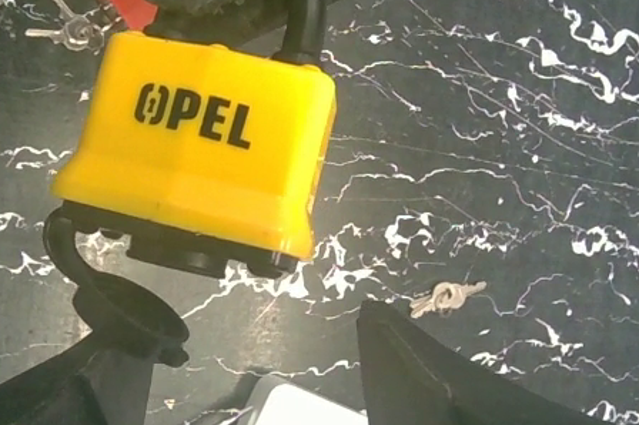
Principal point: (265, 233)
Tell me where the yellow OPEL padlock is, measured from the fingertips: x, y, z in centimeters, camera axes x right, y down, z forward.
(-1.1, -2.9, -4.3)
